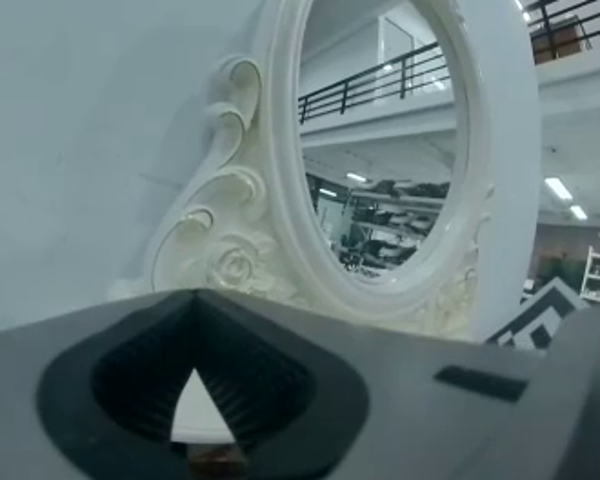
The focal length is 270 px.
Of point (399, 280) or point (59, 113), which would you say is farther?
point (399, 280)

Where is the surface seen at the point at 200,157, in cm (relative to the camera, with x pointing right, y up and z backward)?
(-11.7, 9.9, -30.8)

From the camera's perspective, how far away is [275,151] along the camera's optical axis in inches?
11.42

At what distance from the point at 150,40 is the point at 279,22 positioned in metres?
0.165

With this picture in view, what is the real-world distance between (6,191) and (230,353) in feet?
1.094

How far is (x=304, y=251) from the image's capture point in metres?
0.339

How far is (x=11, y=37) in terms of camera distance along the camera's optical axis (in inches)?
5.50

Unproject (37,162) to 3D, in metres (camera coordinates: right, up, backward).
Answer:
(-0.293, 0.072, -0.206)

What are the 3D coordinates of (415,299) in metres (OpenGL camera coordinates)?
(0.188, -0.099, -0.480)

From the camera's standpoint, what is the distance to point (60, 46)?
18.0 centimetres

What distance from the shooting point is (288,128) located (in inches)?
11.46

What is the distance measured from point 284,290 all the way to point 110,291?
8.04 inches

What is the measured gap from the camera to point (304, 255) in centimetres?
34.0

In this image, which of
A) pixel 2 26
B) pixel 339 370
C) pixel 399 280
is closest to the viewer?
pixel 339 370

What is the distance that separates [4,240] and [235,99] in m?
0.333

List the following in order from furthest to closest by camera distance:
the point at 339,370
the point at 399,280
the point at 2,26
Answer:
the point at 399,280 > the point at 2,26 > the point at 339,370

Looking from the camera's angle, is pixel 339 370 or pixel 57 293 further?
pixel 57 293

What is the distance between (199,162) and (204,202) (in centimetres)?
6.9

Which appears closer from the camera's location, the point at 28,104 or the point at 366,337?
the point at 366,337

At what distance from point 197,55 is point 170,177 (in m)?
0.165

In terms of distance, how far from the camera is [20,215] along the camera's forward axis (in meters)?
0.211

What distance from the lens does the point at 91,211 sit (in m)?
0.256

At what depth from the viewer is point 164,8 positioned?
0.234 metres
